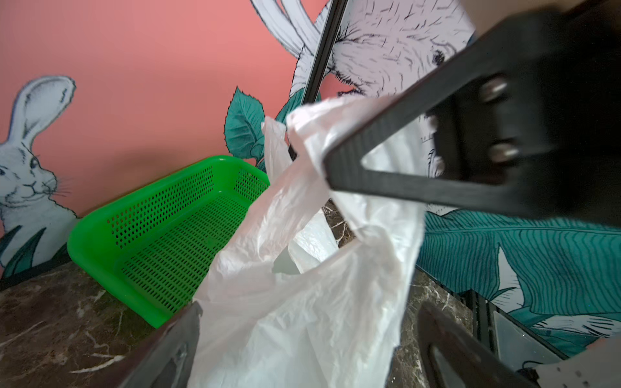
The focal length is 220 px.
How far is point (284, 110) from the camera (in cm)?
72.6
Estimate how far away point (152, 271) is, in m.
0.410
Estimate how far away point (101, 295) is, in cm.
36.1
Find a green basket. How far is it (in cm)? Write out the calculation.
Position in the image: (145, 244)
Edge pixels: (110, 292), (216, 156)
Span in pixels = √((216 - 110)² + (292 - 156)²) = 172 px
Actual span ≈ 34.8 cm
Distance from the camera = focal length × actual span / span in pixels = 220 × 34.8 / 172 = 44.5 cm
